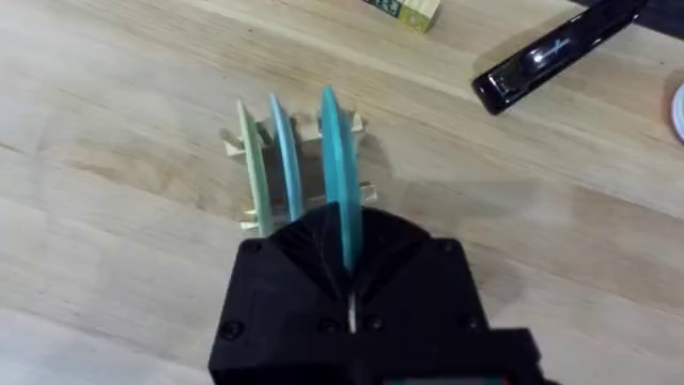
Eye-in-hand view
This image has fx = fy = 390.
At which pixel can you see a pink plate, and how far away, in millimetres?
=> I can't find the pink plate in this picture.
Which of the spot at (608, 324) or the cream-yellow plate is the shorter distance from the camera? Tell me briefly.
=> Should be the cream-yellow plate.
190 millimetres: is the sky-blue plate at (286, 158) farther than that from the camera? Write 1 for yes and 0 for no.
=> 1
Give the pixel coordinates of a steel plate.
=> I can't see the steel plate here.
